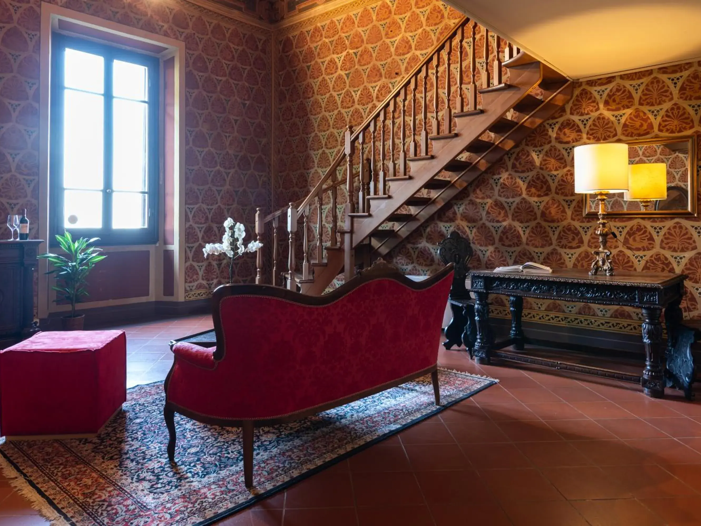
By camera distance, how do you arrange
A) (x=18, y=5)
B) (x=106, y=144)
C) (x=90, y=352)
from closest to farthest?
(x=90, y=352) → (x=18, y=5) → (x=106, y=144)

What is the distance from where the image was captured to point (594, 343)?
5.11 metres

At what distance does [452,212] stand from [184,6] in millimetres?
4619

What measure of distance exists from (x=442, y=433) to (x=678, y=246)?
3115mm

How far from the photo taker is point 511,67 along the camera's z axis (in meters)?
4.70

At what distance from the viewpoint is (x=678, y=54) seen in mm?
4294

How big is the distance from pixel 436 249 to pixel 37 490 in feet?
15.8

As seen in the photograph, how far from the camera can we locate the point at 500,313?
18.9 ft

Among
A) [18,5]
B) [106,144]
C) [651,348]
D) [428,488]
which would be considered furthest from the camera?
[106,144]

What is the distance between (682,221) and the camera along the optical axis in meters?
4.58

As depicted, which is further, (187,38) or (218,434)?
(187,38)

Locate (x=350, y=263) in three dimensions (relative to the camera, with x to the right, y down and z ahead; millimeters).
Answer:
(-1, 1, 5940)

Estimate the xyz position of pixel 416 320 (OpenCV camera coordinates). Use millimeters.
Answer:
(417, 362, 3218)

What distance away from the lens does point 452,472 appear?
256 centimetres

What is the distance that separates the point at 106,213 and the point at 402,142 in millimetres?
4013

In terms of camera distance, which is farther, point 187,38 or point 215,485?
point 187,38

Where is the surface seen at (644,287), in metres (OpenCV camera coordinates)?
(2.12, 0.18, 3.66)

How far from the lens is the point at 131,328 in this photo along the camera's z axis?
6253 millimetres

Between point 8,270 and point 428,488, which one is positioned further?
point 8,270

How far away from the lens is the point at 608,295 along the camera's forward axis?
12.7 feet

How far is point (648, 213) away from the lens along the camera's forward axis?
4732mm

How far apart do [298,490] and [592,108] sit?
14.9 feet

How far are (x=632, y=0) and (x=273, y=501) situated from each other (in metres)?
3.62
